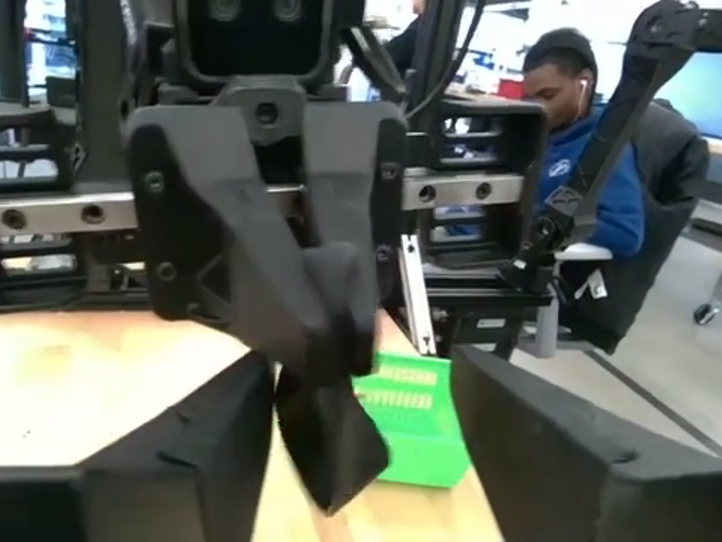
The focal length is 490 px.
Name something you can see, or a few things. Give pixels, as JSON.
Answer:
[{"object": "person", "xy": [623, 216]}]

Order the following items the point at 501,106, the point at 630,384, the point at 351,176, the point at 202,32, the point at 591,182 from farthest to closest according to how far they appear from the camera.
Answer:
the point at 630,384 → the point at 591,182 → the point at 501,106 → the point at 202,32 → the point at 351,176

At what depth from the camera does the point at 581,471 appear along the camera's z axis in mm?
65

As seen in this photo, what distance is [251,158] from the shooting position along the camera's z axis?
11.9 cm

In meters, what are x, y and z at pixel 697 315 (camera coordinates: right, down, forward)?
(2.024, 0.269, 3.099)

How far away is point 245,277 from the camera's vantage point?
0.330 feet

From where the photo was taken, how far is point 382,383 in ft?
1.490

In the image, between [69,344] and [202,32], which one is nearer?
[202,32]

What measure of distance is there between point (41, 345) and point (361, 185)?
0.466 metres

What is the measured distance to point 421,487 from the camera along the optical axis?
0.384 metres

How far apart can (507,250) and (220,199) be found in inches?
4.49

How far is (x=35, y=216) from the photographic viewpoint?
0.127m

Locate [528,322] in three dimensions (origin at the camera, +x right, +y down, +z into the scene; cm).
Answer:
(25.9, 8.1, 78.2)

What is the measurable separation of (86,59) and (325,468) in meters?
0.441

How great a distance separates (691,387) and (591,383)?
0.503 meters

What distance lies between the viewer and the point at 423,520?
13.99 inches

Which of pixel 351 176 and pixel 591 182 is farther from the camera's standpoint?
pixel 591 182

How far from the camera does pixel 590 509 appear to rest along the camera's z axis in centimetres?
6.3
